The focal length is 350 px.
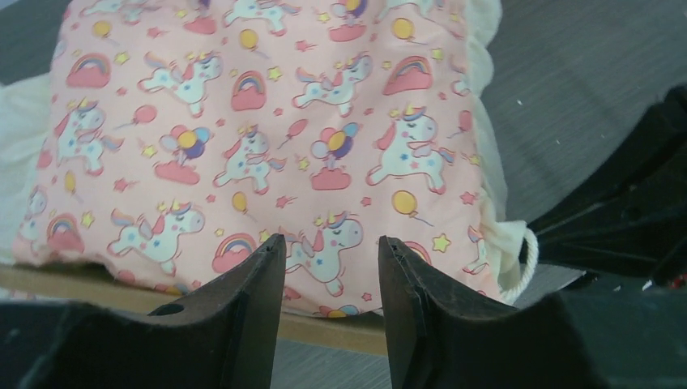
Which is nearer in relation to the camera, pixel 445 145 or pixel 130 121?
pixel 445 145

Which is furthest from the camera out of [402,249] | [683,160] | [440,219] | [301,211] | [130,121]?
[130,121]

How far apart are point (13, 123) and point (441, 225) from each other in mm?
342

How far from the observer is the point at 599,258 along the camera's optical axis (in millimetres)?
216

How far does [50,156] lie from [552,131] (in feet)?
1.567

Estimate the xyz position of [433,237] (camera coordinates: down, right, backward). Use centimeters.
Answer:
(2.6, 5.6, -21.6)

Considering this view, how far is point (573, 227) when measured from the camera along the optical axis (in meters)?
0.206

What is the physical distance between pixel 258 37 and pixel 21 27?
0.466 meters

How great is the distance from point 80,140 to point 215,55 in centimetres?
12.0

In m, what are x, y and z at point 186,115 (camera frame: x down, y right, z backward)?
(-0.062, -0.122, -0.272)

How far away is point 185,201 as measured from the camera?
26.1 centimetres

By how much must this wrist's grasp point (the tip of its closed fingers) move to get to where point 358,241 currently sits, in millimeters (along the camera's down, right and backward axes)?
(11, 13, -74)

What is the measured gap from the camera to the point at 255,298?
0.089 metres

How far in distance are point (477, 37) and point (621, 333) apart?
0.296 meters

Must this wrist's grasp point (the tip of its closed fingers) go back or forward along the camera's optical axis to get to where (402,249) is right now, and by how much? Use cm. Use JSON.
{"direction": "back", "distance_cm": 3.1}

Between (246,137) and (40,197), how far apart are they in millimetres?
153

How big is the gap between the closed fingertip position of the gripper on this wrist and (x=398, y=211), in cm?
8.0

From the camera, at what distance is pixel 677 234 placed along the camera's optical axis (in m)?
0.178

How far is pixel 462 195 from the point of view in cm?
22.3

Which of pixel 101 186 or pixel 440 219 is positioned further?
pixel 101 186

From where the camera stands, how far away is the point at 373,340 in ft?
0.712

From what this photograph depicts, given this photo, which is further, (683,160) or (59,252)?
(59,252)

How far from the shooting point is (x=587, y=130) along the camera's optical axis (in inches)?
15.46

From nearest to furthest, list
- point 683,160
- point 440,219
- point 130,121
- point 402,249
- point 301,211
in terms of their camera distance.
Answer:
point 402,249 → point 683,160 → point 440,219 → point 301,211 → point 130,121

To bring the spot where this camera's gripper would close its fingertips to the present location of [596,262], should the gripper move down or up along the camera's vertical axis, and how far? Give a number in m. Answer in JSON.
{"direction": "down", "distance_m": 0.024}

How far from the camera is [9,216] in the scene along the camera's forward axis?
276mm

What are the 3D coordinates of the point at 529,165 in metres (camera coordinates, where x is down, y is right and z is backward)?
(-0.033, 0.208, -0.389)
